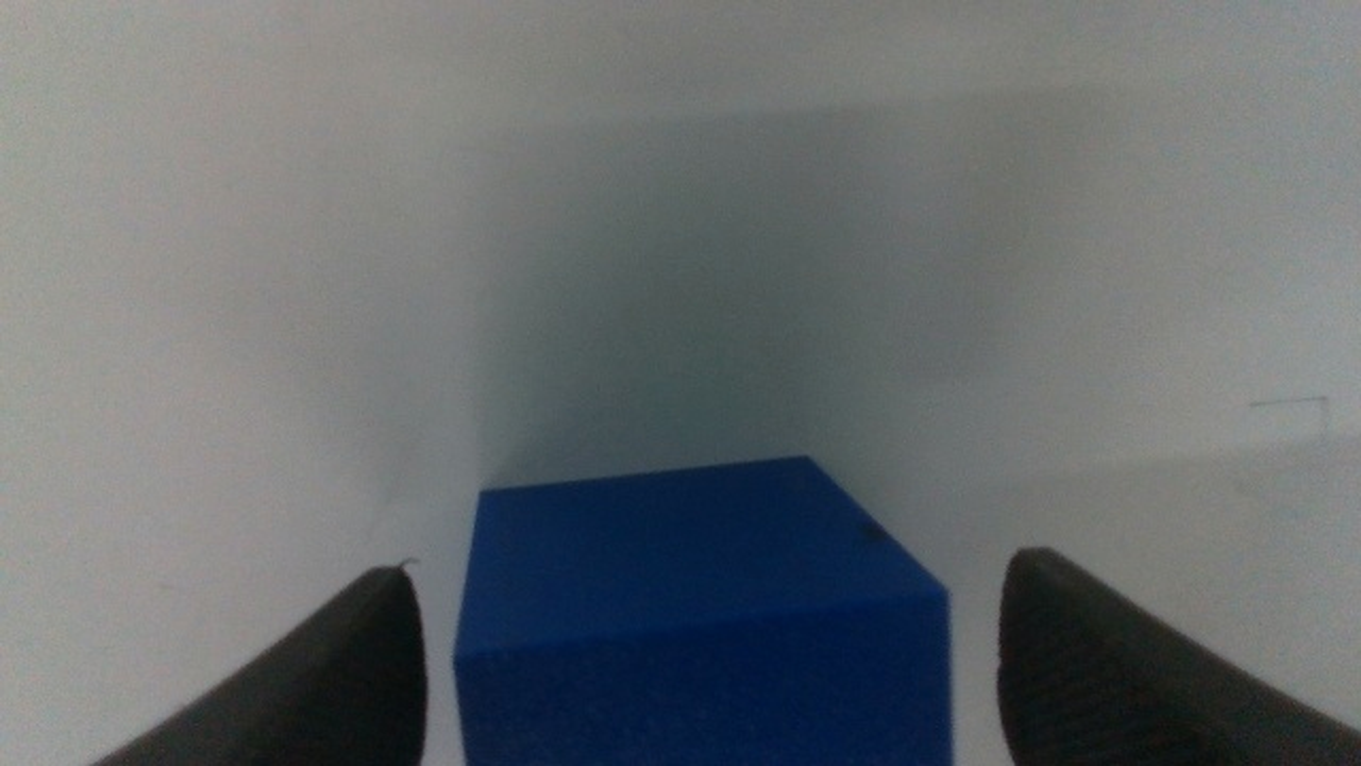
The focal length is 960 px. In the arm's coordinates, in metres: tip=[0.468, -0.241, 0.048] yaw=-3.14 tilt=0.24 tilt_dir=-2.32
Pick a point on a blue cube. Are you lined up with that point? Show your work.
Blue cube: at (707, 620)
Spot straight below the gripper: (721, 619)
Error right in the image: about -0.005 m
Error up in the image: about 0.008 m
Image right, in the arm's axes = (cos(yaw), sin(yaw)) = (cos(-3.14), sin(-3.14)) = (-1.000, -0.002)
Image up, in the arm's axes = (-sin(yaw), cos(yaw)) = (0.002, -1.000)
Move = error right * image right + error up * image up = -0.005 * (-1.000, -0.002) + 0.008 * (0.002, -1.000) = (0.005, -0.008) m
Goal = tip + move = (0.468, -0.241) + (0.005, -0.008) = (0.473, -0.249) m
Distance to move = sqrt(0.005^2 + (-0.008)^2) = 0.009 m
Lined up (within 0.02 m)? 0.009 < 0.02, so yes
